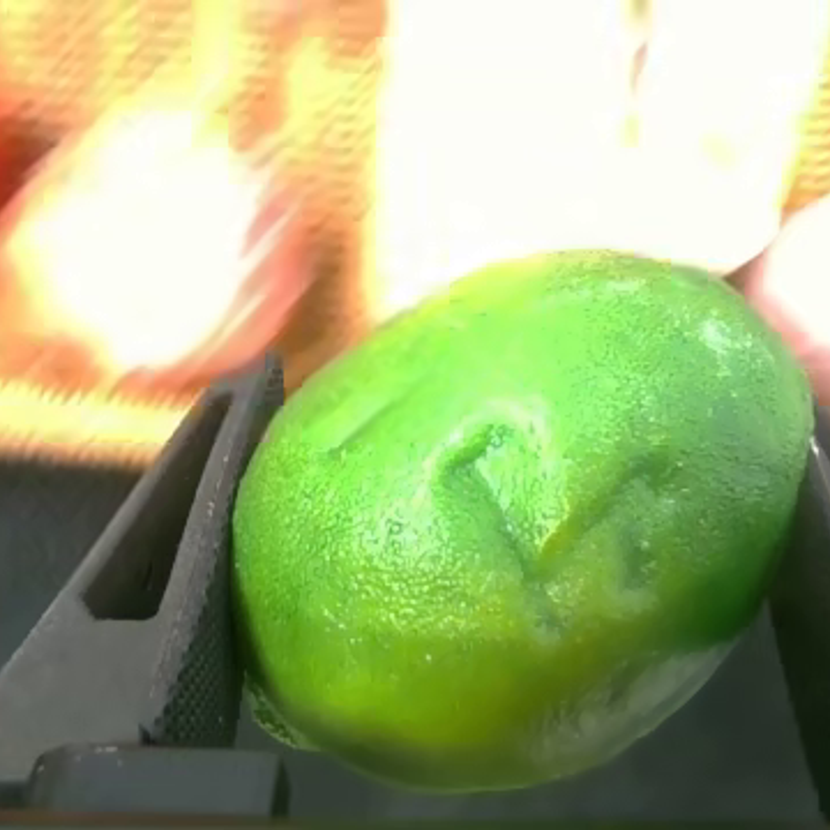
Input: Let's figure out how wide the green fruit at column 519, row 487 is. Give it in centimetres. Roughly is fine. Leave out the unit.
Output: 6
